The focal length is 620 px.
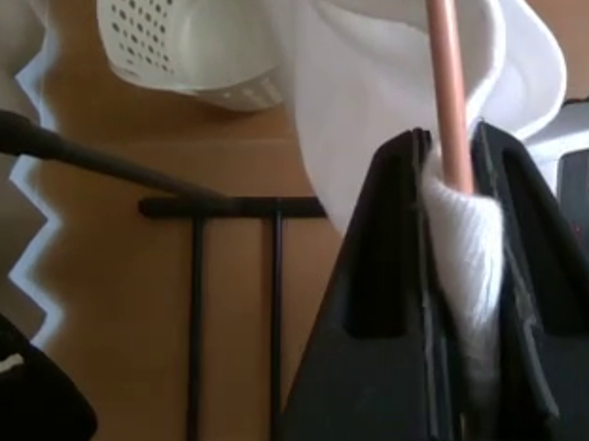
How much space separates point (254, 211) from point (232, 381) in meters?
0.339

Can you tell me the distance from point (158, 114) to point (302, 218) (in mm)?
382

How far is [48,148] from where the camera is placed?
1.871 feet

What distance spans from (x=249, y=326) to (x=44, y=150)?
2.526ft

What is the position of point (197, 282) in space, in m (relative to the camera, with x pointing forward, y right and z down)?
(1.298, -0.186, 0.123)

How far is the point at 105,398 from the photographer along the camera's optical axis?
4.330 feet

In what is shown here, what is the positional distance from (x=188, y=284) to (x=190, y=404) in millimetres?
232

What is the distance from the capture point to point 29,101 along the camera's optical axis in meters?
1.343

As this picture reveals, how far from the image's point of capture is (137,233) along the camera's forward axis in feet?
4.365

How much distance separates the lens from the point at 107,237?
52.82 inches

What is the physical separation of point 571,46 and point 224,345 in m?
0.929

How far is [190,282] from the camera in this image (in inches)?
51.21

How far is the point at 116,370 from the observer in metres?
1.319

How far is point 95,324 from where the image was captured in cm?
133.3

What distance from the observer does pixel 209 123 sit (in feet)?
4.374

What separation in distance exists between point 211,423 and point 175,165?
522 mm

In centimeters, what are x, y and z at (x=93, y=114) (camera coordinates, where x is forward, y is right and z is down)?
(137.3, -41.4, -22.7)

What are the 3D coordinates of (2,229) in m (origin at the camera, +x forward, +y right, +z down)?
(1.256, -0.532, 0.014)
